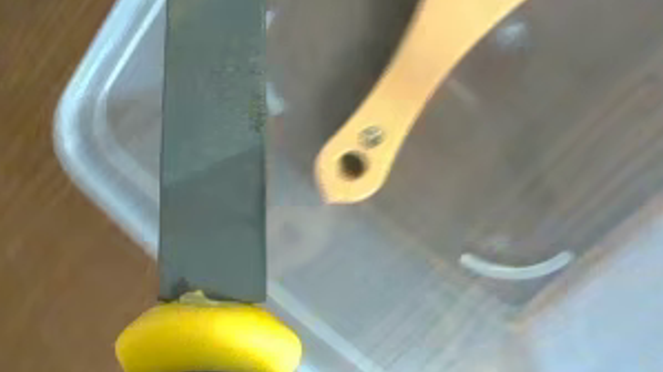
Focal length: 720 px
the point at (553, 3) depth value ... 10.3 in.
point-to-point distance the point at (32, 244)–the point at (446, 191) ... 7.7 in.
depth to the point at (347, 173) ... 10.8 in.
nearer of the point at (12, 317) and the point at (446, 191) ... The point at (446, 191).
